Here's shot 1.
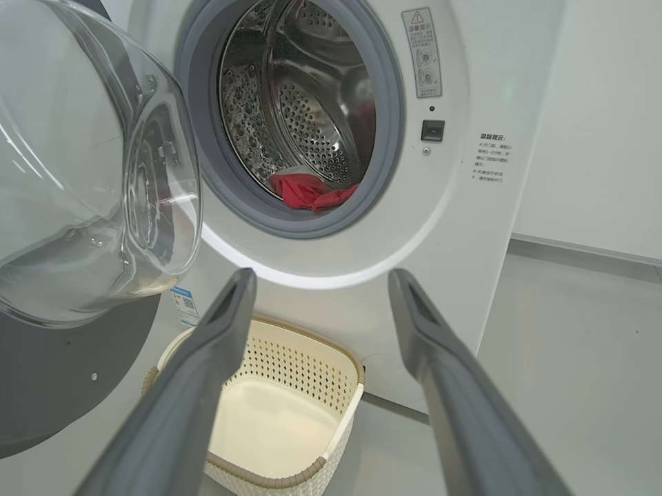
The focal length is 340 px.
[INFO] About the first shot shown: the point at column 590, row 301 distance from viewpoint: 773 mm.
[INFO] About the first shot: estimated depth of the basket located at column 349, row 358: 470 mm.
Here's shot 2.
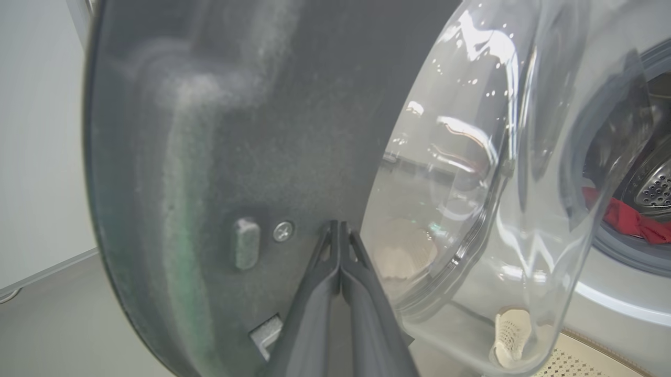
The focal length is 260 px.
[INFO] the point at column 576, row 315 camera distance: 395 mm.
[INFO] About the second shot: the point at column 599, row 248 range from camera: 360 mm.
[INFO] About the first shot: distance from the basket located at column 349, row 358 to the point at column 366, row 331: 44 mm.
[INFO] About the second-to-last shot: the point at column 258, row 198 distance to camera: 510 mm.
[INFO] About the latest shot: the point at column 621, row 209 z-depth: 375 mm.
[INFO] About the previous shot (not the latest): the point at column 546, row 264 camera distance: 899 mm.
